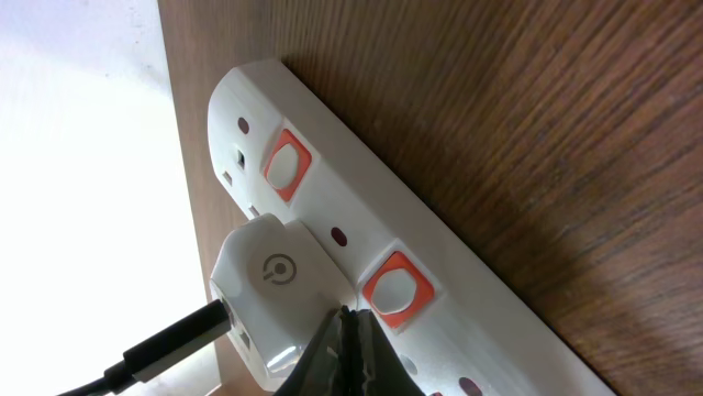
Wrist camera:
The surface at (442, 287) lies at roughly 9 cm from the camera.
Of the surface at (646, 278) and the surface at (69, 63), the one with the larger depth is the surface at (69, 63).
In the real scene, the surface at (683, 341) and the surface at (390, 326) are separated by 7 cm, point to point.
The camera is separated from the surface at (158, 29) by 22 cm.
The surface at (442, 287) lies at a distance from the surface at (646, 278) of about 4 cm.
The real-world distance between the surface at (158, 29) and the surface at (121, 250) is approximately 22 cm.
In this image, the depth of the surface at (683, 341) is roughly 7 cm.
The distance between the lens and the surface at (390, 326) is 11 cm.
